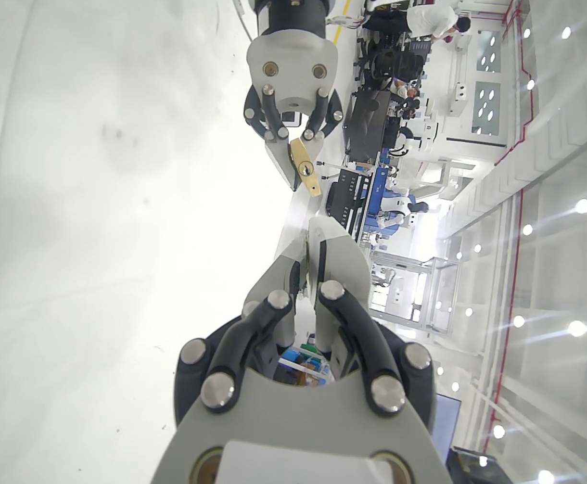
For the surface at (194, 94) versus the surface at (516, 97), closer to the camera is the surface at (194, 94).
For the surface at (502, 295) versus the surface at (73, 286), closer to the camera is the surface at (73, 286).
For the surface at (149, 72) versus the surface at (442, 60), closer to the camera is the surface at (149, 72).
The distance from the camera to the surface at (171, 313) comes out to 0.34 m.
